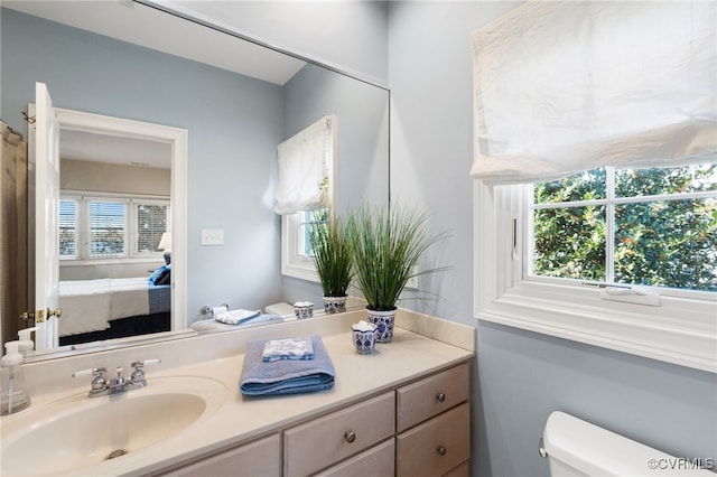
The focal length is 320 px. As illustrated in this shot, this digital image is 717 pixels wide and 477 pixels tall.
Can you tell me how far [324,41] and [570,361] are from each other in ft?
5.17

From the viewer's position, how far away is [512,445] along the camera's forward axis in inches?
44.8

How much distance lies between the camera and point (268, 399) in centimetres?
87

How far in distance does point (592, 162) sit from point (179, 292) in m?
1.37

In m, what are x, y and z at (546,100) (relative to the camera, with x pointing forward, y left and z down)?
(1.01, -0.59, -0.43)

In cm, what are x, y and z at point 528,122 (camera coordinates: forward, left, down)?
(105, -55, -38)

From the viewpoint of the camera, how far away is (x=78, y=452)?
2.69ft

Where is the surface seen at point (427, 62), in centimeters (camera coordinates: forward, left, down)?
(144, -31, -79)

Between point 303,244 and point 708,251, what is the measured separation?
4.24 feet

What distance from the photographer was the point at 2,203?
0.88 metres

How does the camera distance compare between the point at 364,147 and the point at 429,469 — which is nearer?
the point at 429,469

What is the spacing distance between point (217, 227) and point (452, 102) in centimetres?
106

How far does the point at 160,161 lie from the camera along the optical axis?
1.10 m

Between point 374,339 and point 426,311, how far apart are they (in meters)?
0.35

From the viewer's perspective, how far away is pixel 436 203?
1405mm

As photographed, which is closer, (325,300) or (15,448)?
(15,448)

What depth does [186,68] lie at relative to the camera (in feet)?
3.77

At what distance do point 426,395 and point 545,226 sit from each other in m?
0.72

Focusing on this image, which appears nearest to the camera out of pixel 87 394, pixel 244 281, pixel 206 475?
pixel 206 475

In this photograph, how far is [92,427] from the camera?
0.85 meters

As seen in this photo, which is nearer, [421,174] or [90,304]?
[90,304]

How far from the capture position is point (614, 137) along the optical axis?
86 centimetres

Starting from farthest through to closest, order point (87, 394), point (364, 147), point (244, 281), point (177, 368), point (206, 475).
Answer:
point (364, 147), point (244, 281), point (177, 368), point (87, 394), point (206, 475)
